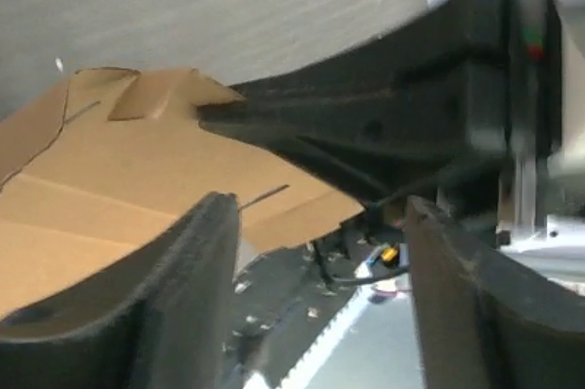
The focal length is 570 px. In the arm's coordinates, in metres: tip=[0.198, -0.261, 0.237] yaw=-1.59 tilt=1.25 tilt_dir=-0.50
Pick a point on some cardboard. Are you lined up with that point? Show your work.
Cardboard: at (70, 184)
Spot straight below the gripper: (56, 206)
Offset right in the picture ≈ 0.000 m
Offset up in the picture ≈ 0.009 m
Picture right, in the arm's axes = (cos(yaw), sin(yaw)) = (cos(-1.59), sin(-1.59)) = (-0.019, -1.000)
Picture up, in the arm's axes = (-sin(yaw), cos(yaw)) = (1.000, -0.019)
Move = offset right × picture right + offset up × picture up = 0.000 × (-0.019, -1.000) + 0.009 × (1.000, -0.019) = (0.009, 0.000) m
Goal = tip + move = (0.198, -0.261) + (0.009, 0.000) = (0.207, -0.261) m
Length of the move = √(0.009² + 0.000²) = 0.009 m
Lined up (within 0.02 m)? 0.009 < 0.02, so yes
